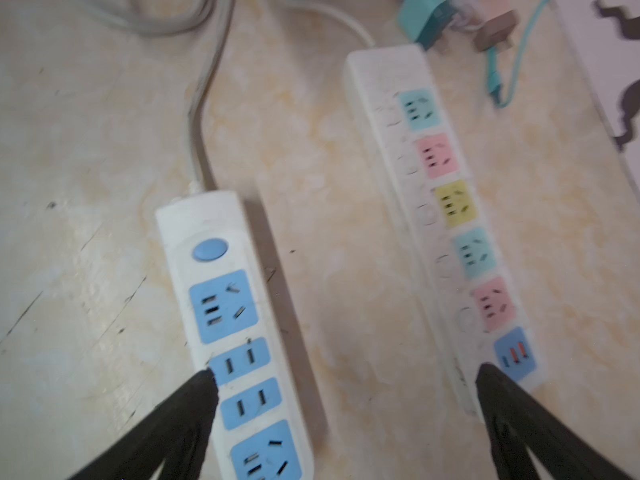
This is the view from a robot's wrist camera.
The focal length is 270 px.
For alignment with the brown plug at pixel column 495, row 29, what lateral step should the arm take? Use a full sentence. -> Relative to the jaws, the side-to-side position of the brown plug at pixel column 495, row 29 is 16.7 cm right.
How far should the end effector advance along its axis to be level with the brown plug at pixel column 495, row 29? Use a full sentence. -> Moving straight along its axis, the tool tip reaches the level of the brown plug at pixel column 495, row 29 after 28.7 cm.
Looking through the gripper camera, what's the vertical distance between the gripper's aim line and the brown plug at pixel column 495, row 29? Use a full sentence. -> Relative to where the jaws point in the wrist view, the brown plug at pixel column 495, row 29 is 13.6 cm up.
